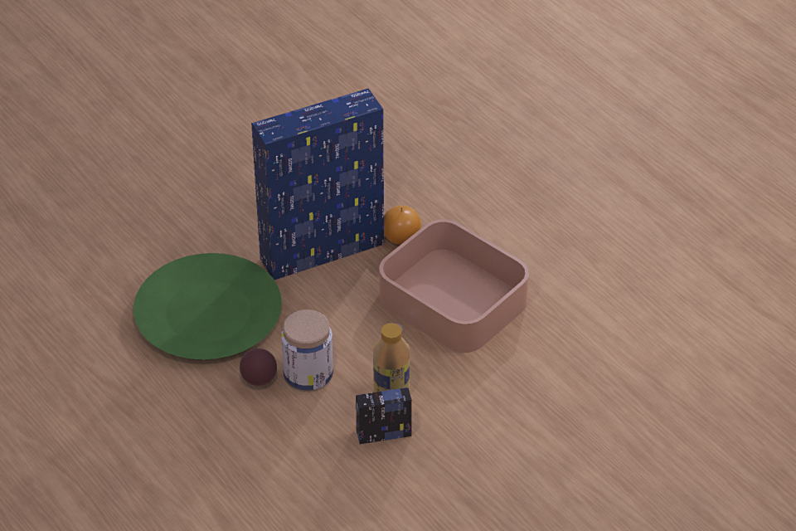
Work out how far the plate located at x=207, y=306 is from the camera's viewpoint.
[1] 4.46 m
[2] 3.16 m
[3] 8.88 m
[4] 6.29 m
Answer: [2]
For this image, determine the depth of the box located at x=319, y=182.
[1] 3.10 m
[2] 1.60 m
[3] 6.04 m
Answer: [1]
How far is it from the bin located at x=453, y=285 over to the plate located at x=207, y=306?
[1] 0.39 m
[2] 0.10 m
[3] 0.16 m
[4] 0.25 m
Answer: [1]
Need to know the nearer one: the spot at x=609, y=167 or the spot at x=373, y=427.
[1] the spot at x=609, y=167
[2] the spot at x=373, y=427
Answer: [2]
